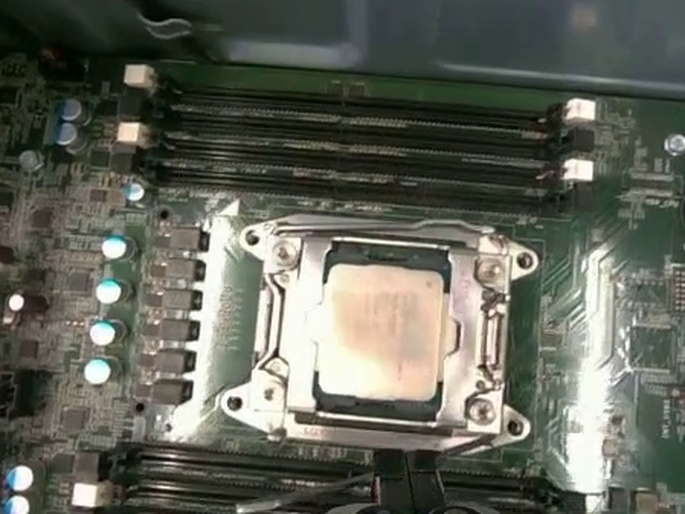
### Say the depth of the cpu at (382, 331).
A) 198 mm
B) 448 mm
C) 298 mm
D) 132 mm
A)

### I want to know how far the point at (55, 209) is from the camera.
A) 216 mm
B) 59 mm
C) 113 mm
D) 412 mm
A)

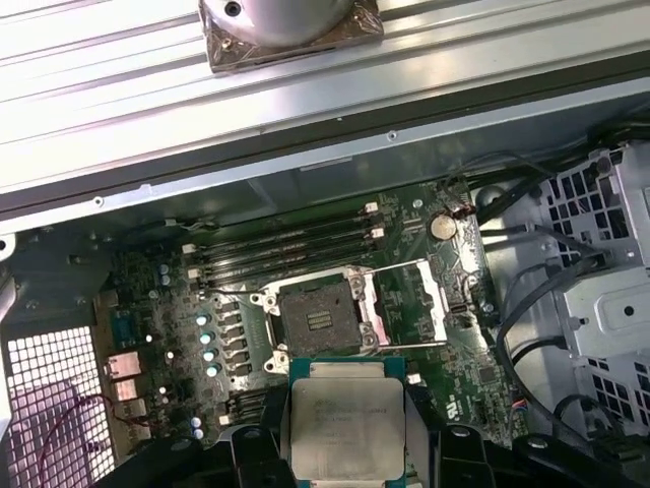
### Say the depth of the cpu cover at (411, 299).
A) 326 mm
B) 705 mm
C) 479 mm
D) 221 mm
A)

### I want to know how far the point at (161, 286) is from the camera.
A) 330 mm
B) 180 mm
A)

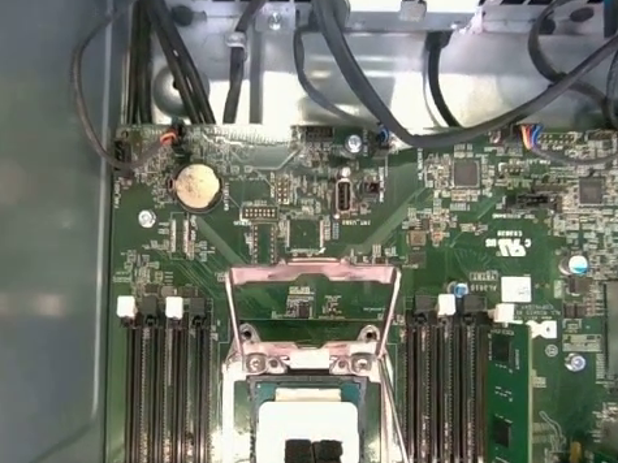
### Say the depth of the cpu cover at (314, 285).
A) 234 mm
B) 166 mm
A)

### I want to know how far the point at (282, 69) is from the camera.
A) 551 mm
B) 260 mm
C) 123 mm
B)

